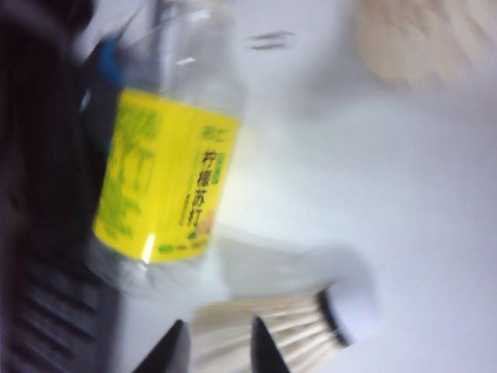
Is the yellow label thinner than 100 mm across?
Yes.
Taking the yellow label as the reference point, is the shuttlecock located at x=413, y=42 to the right or to the left in the picture?
Right.
in the image, relative to the shuttlecock, is the bottle left or right?
Left.
I need the image direction: is the bottle up or down from the shuttlecock in this shot?
Down.
